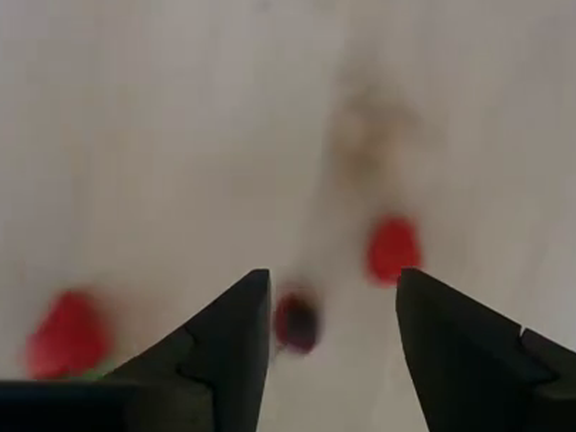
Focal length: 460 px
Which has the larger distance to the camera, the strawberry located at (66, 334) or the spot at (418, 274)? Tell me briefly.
Probably the strawberry located at (66, 334).
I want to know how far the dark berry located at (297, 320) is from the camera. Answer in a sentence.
It's roughly 21.1 centimetres from the lens.
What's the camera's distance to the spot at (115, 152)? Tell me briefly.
Estimated at 19.2 centimetres.
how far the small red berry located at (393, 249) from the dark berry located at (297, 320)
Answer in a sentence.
The distance is about 5.4 centimetres.
